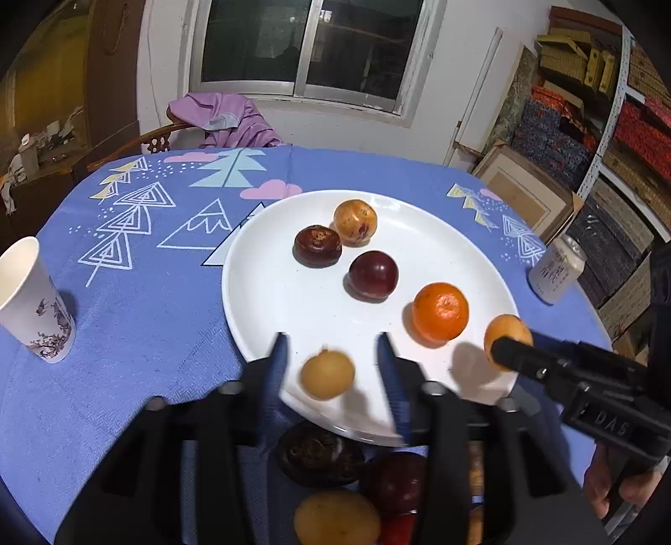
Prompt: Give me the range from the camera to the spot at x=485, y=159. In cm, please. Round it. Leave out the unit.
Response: 118

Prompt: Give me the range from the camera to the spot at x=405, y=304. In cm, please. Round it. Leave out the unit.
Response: 22

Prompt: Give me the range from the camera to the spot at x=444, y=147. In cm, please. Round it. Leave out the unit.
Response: 124

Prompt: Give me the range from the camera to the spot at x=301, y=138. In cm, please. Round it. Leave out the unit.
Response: 113

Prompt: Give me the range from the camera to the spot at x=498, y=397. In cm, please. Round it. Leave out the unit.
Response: 13

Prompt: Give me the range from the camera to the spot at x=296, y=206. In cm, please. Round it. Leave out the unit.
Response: 25

